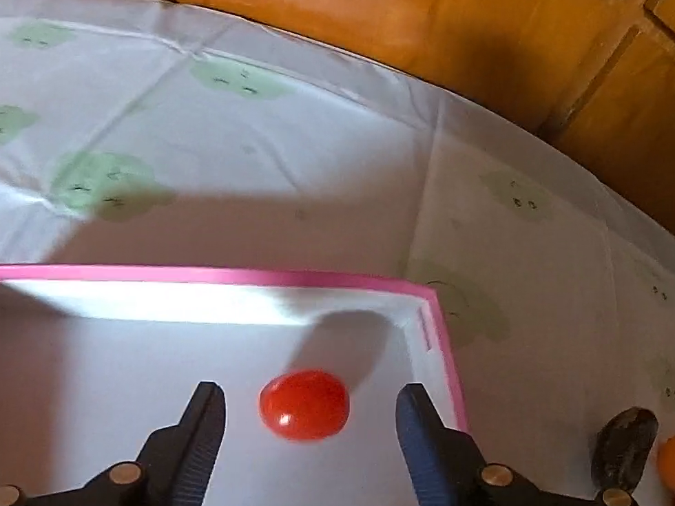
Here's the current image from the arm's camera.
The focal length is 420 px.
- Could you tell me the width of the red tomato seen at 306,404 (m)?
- approx. 0.031 metres
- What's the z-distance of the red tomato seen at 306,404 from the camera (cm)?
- approx. 13.9 centimetres
